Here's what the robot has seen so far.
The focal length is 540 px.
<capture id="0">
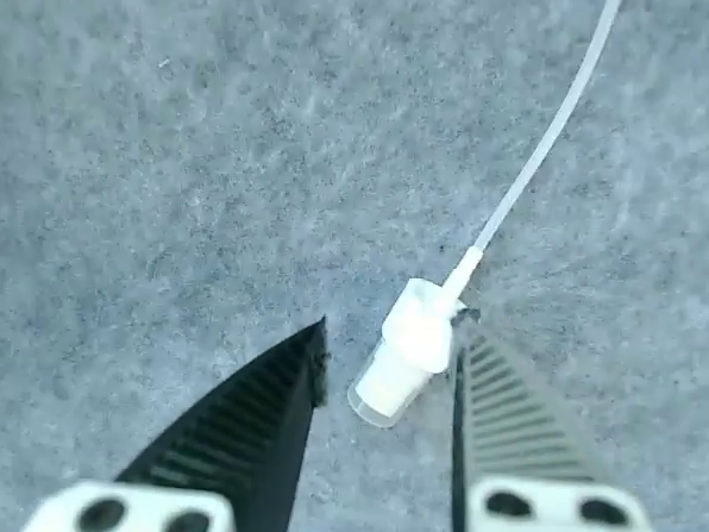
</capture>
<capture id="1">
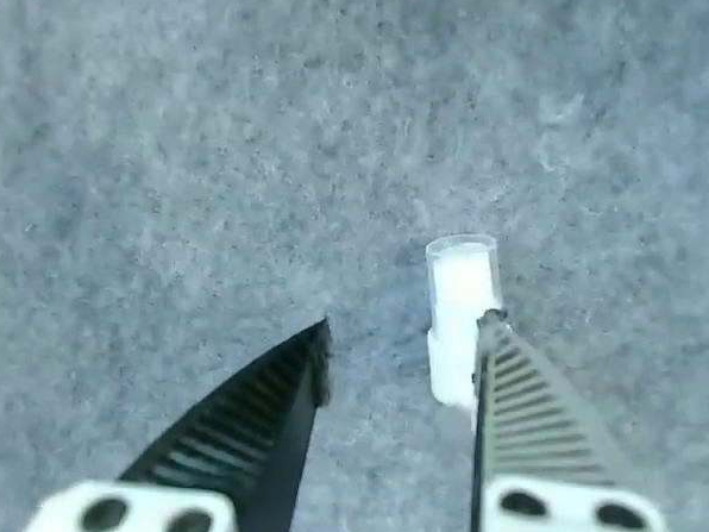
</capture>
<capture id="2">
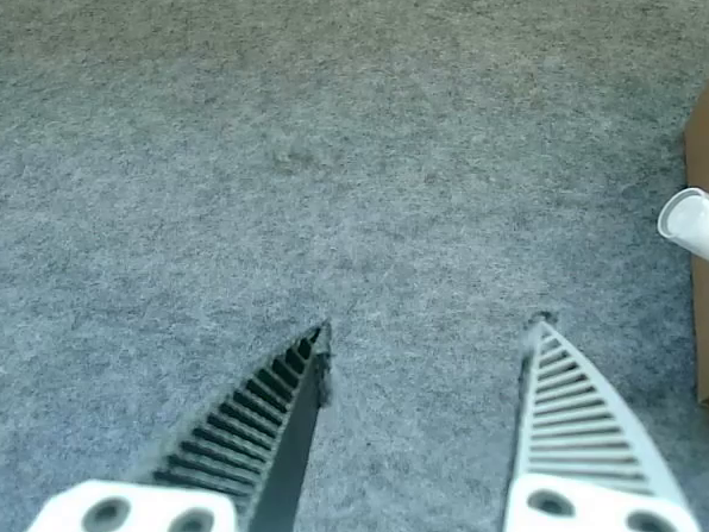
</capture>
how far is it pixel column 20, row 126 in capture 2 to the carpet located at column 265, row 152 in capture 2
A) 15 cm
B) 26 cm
A
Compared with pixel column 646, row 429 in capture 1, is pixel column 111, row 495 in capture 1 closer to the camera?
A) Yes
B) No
A
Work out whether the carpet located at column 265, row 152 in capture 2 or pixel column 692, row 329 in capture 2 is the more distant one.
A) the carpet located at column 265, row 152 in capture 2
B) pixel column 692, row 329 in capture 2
A
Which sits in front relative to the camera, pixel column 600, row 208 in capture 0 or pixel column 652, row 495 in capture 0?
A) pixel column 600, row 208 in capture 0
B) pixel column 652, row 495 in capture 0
A
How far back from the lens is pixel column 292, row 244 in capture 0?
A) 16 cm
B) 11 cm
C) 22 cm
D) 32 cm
A
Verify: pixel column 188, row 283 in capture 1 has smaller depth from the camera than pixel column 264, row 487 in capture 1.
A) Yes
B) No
B
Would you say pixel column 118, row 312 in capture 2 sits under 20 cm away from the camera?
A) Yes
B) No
B
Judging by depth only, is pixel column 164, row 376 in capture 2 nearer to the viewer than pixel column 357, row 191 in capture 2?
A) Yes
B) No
A
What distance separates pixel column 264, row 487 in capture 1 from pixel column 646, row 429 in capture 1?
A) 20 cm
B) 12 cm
B
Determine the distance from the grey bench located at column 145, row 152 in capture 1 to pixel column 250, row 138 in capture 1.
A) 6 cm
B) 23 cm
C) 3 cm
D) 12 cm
C
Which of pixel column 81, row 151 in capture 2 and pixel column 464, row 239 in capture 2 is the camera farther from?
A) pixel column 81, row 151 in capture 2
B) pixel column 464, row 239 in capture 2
A
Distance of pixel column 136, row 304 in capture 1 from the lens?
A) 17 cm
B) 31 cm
A
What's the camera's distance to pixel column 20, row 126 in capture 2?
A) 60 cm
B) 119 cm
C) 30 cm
C
